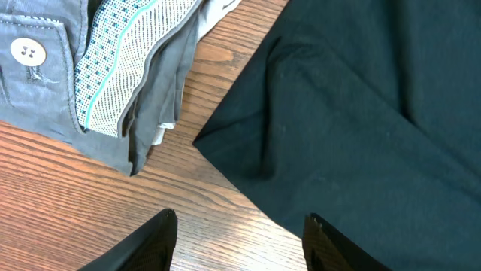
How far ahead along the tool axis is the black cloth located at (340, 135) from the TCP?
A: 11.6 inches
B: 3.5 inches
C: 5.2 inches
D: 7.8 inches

C

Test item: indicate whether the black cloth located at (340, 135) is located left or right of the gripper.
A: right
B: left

A

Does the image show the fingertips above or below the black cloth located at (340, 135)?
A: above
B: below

B

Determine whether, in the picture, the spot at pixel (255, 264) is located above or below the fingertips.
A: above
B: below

B

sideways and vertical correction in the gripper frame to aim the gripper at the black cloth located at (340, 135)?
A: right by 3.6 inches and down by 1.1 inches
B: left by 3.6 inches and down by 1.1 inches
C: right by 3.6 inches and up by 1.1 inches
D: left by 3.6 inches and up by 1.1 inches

A

